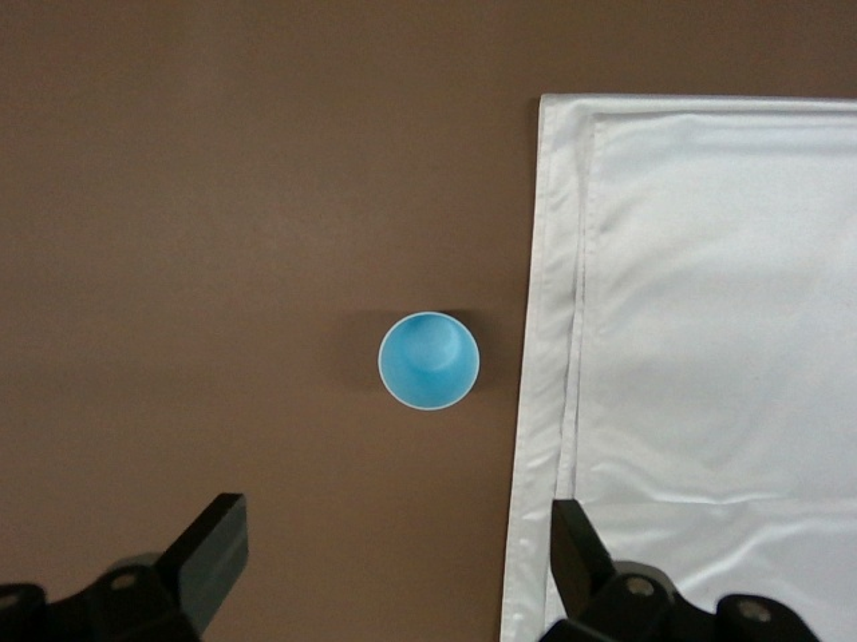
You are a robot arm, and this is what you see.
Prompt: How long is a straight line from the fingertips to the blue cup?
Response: 31.7 cm

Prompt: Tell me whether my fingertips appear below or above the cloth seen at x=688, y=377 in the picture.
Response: below

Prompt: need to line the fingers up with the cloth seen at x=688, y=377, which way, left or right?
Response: right

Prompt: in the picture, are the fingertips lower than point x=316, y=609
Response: no

